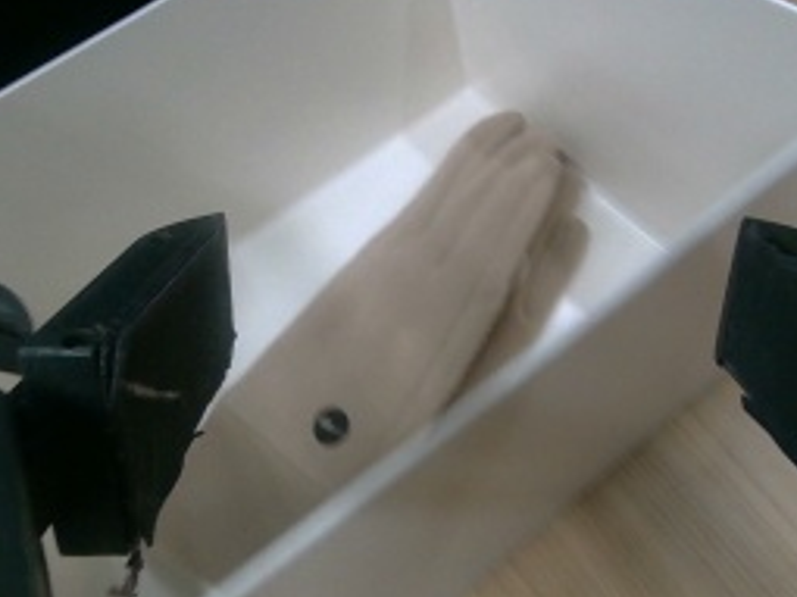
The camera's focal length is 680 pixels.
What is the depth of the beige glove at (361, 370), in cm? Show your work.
Actual size ≈ 22.3 cm
Edges: (182, 562), (558, 160)
Size in the image = √((558 - 182)² + (562 - 160)²) = 550 px
Distance from the camera = focal length · actual size / size in the image = 680 · 22.3 / 550 = 27.6 cm
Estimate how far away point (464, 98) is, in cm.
38.7
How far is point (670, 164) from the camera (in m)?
0.272
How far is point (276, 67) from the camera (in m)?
0.314
